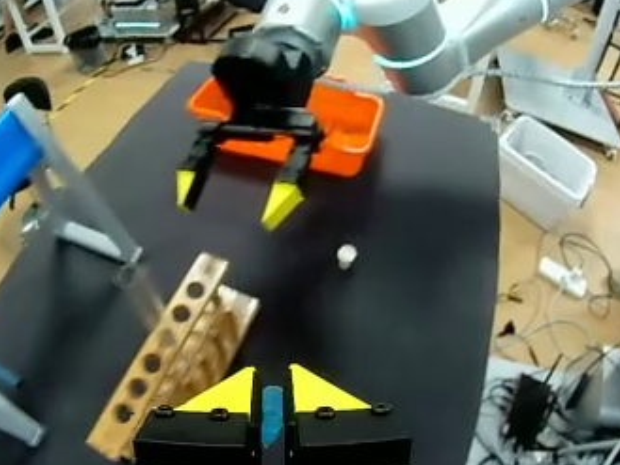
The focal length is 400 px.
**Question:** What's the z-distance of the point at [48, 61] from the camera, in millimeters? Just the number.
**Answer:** 2433

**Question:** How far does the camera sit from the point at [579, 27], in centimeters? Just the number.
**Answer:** 302.1

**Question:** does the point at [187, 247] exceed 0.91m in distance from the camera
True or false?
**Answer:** false

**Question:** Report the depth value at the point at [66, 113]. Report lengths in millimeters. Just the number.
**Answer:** 1993

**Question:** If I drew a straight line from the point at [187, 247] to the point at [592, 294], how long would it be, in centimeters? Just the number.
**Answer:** 159.1

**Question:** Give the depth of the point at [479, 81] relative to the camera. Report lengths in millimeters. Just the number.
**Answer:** 1812

